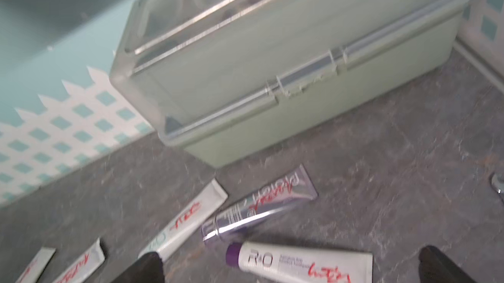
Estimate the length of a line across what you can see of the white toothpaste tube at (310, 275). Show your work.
Physical size ≈ 16.6 cm
Edge pixels: (231, 266), (372, 282)
Size in the image = √((372 − 231)² + (282 − 266)²) = 142 px
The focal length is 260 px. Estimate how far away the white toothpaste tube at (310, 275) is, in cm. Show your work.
Depth = focal length × physical size / size in the image = 260 × 16.6 / 142 = 30.4 cm
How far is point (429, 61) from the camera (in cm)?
37.8
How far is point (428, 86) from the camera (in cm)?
39.1
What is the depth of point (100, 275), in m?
0.418
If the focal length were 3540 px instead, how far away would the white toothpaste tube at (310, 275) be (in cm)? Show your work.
Depth = focal length × physical size / size in the image = 3540 × 16.6 / 142 = 413.8 cm
